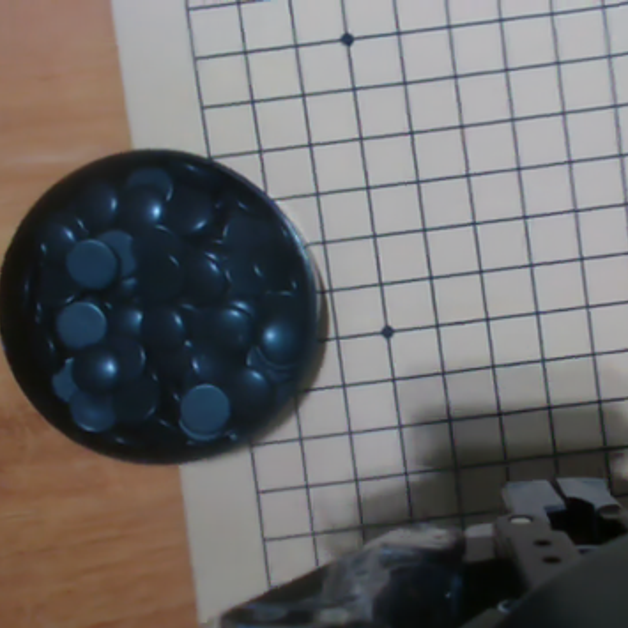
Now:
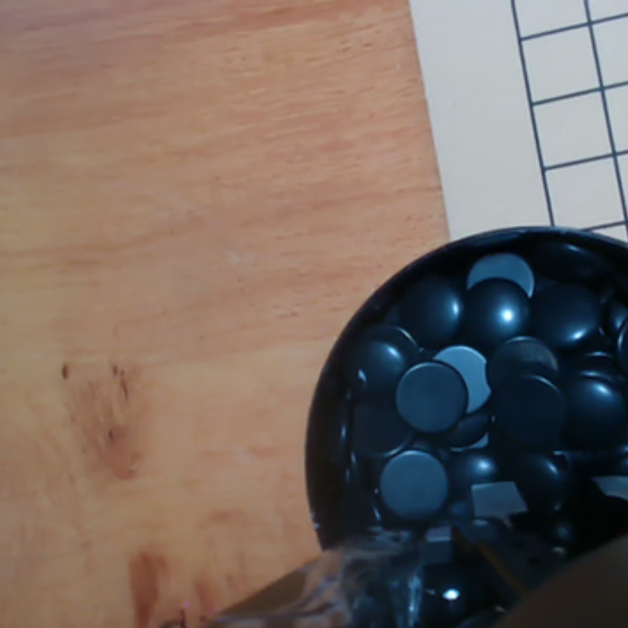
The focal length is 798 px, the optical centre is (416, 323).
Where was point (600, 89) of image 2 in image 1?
[244, 52]
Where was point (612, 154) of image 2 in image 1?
[251, 101]
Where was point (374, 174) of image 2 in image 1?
[77, 101]
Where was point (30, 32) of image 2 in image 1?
out of view
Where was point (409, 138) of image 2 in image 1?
[105, 76]
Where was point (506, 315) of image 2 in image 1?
[152, 210]
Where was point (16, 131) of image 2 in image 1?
out of view
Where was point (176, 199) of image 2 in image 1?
out of view
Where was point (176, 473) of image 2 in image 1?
out of view
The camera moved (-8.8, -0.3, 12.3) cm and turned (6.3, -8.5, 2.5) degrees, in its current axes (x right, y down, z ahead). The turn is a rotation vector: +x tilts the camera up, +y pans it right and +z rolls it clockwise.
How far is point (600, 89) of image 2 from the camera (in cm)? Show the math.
Same point in image 1: (244, 52)
Lens distortion: small
Without the rotation = (244, 52) rotated by (-6.3, 8.5, -2.5) degrees = (359, 156)
Shift in x = 359 - 600 = -241 px
Pixels from centre = 359 - 416 = -57 px
Depth = (focal length * move right - pixels from centre * move ahead) / shift = (798 * (-8.8) - (-57) * 12.3) / (-241) = (-7022.4 - (-701.1)) / (-241) = -6321.3 / (-241) = 26.2 cm
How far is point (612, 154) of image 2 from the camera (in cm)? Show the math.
Same point in image 1: (251, 101)
Lens distortion: small
Without the rotation = (251, 101) rotated by (-6.3, 8.5, -2.5) degrees = (367, 201)
Shift in x = 367 - 612 = -245 px
Pixels from centre = 367 - 416 = -49 px
Depth = (focal length * move right - pixels from centre * move ahead) / shift = (798 * (-8.8) - (-49) * 12.3) / (-245) = (-7022.4 - (-602.7)) / (-245) = -6419.7 / (-245) = 26.2 cm
